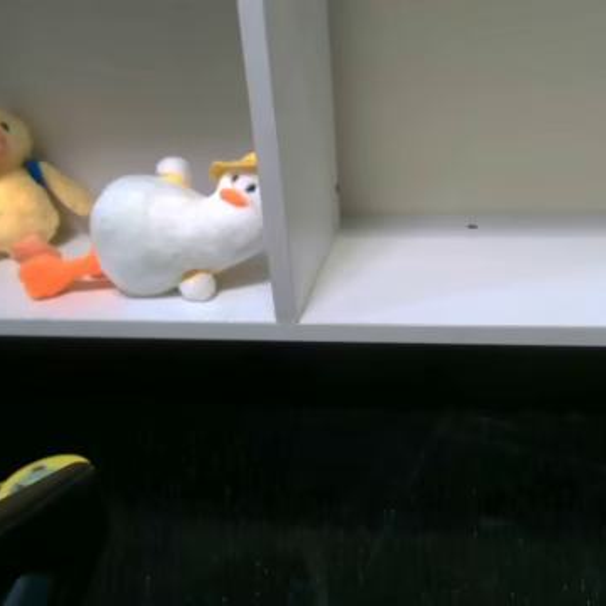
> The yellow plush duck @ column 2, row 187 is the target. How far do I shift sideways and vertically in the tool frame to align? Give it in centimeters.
left by 27.0 and down by 3.7
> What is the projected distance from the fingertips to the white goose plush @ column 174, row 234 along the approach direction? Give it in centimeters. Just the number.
23.3
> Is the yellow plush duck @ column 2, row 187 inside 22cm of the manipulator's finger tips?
no
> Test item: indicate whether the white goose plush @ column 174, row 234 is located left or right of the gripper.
left
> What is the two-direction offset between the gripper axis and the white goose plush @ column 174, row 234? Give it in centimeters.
left by 11.9 and down by 4.3
